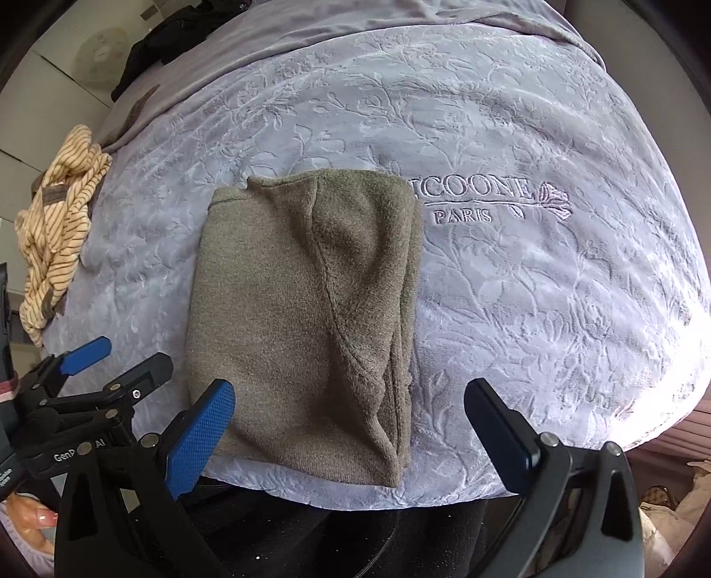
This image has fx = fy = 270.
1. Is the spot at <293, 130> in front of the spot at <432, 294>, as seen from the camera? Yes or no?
No
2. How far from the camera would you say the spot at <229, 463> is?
Approximately 254 mm
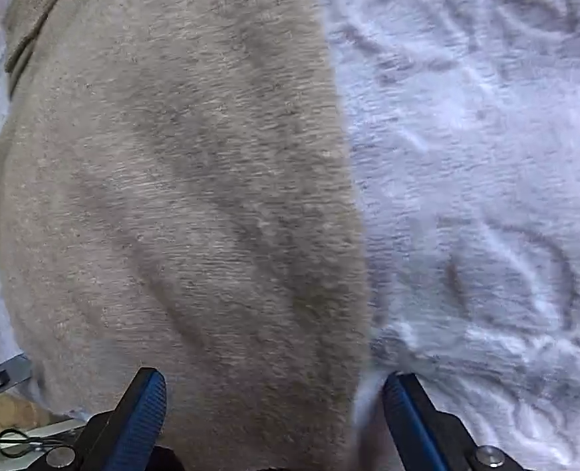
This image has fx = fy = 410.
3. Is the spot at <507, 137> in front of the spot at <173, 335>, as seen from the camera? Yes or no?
Yes
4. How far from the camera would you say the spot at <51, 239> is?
Approximately 174 mm
